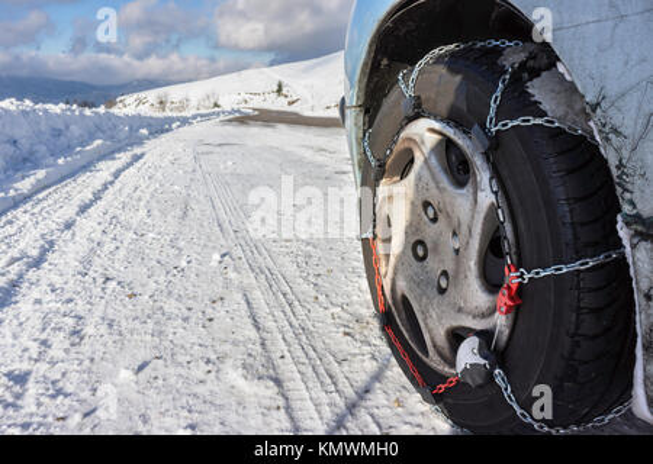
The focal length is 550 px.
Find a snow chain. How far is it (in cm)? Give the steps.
Pixel: (511, 268)
Edges: (444, 48), (537, 431)
Size in pixels = √((537 − 444)² + (431 − 48)²) = 394 px
True size ≈ 58.3 cm
Depth = focal length × true size / size in pixels = 550 × 58.3 / 394 = 81.4 cm
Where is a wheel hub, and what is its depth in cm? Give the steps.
Pixel: (440, 241)
Edges: (428, 119), (452, 371)
Size in pixels = √((452 − 428)² + (371 − 119)²) = 253 px
True size ≈ 45.2 cm
Depth = focal length × true size / size in pixels = 550 × 45.2 / 253 = 98.3 cm
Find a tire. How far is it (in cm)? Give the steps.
Pixel: (546, 235)
Edges: (482, 50), (578, 424)
Size in pixels = √((578 − 482)² + (424 − 50)²) = 386 px
True size ≈ 54.2 cm
Depth = focal length × true size / size in pixels = 550 × 54.2 / 386 = 77.2 cm
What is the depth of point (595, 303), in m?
0.746
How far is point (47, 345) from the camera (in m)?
1.284
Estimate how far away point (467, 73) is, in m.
0.899
